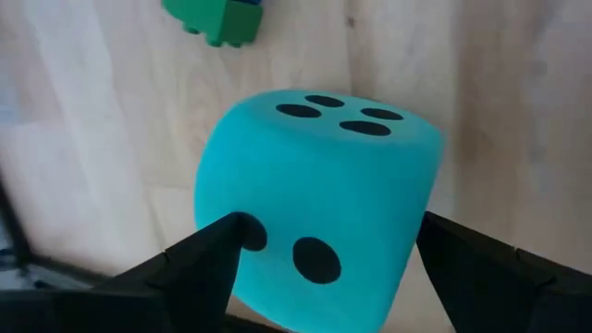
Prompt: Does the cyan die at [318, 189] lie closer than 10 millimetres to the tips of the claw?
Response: No.

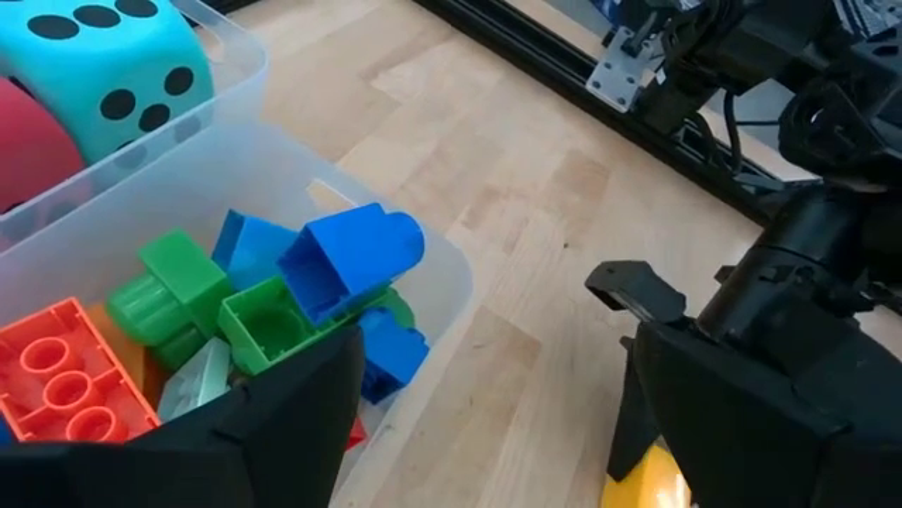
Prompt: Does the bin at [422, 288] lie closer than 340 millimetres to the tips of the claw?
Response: Yes.

